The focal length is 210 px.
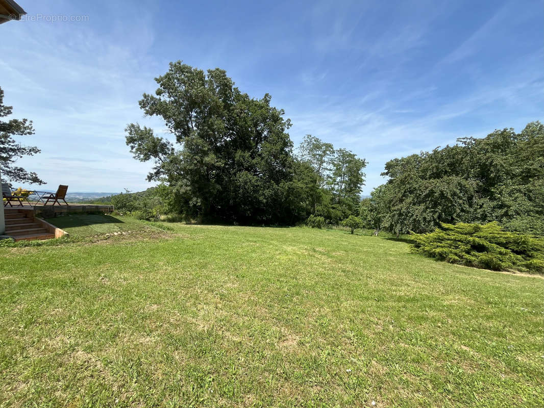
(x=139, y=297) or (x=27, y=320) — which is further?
(x=139, y=297)

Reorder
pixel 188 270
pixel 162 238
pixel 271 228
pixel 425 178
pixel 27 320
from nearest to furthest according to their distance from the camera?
pixel 27 320 < pixel 188 270 < pixel 162 238 < pixel 425 178 < pixel 271 228

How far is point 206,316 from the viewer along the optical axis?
9.85 feet

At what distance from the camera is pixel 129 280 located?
4.09m

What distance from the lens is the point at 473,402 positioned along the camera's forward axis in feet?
6.06

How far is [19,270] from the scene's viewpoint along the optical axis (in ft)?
13.5

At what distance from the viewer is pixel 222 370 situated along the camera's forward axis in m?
2.10

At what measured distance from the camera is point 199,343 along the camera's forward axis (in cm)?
245

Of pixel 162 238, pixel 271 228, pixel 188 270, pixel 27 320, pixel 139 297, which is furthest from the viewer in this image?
pixel 271 228

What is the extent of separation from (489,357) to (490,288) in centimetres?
353

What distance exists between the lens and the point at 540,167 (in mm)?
11352

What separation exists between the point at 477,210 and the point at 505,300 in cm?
992

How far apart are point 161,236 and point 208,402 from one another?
26.0ft

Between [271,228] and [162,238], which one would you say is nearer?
[162,238]

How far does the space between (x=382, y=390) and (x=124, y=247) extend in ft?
23.8

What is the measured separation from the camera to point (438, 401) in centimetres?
185

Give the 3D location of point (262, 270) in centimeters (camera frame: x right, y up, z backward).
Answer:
(-25, -168, -517)

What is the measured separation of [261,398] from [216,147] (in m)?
19.0

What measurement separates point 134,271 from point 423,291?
637 cm

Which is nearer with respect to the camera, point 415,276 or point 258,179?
point 415,276

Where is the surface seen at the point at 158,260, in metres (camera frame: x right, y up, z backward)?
(-2.97, -1.50, -5.39)

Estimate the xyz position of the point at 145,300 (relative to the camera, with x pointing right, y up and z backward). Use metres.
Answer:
(-2.05, -1.56, -3.34)

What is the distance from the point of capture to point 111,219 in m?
9.50
